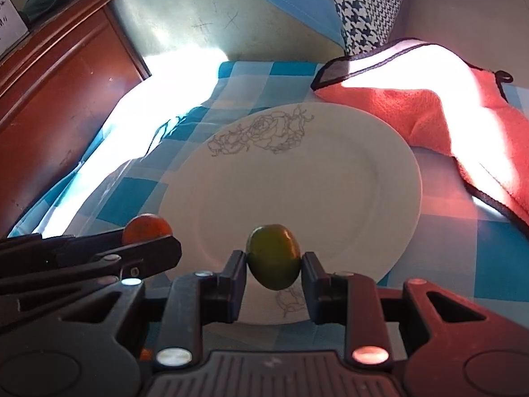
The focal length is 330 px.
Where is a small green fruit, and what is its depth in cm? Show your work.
Location: (274, 257)
Endpoints: (262, 226), (286, 289)
Apparent size = sqrt((286 - 262)^2 + (289 - 226)^2) = 67 px
Physical size ≈ 2.9 cm
Distance from the camera = focal length * physical size / apparent size = 330 * 2.9 / 67 = 14.3 cm
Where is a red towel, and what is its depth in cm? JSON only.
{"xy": [523, 157], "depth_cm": 17.0}
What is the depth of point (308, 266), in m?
0.12
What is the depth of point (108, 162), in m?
0.38
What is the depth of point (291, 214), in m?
0.24
